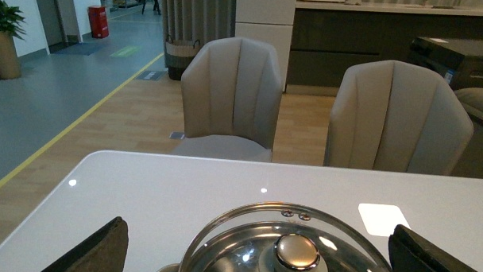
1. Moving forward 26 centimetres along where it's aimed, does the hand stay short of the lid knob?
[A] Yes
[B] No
B
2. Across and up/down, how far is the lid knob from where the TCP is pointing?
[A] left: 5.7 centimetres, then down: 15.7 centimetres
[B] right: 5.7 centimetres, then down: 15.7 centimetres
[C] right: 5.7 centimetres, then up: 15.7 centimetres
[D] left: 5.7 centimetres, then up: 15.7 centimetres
B
